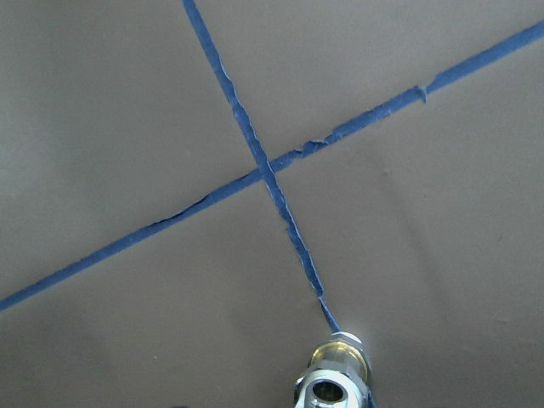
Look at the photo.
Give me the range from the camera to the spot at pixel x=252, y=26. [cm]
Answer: roughly 31.2 centimeters
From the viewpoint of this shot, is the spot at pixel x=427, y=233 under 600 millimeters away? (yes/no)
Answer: yes
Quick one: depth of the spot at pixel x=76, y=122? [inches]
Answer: roughly 14.1 inches
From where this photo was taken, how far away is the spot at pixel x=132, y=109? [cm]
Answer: roughly 34.2 centimeters
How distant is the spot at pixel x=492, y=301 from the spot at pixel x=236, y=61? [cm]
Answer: roughly 25.8 centimeters
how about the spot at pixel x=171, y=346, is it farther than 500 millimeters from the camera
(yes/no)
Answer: no
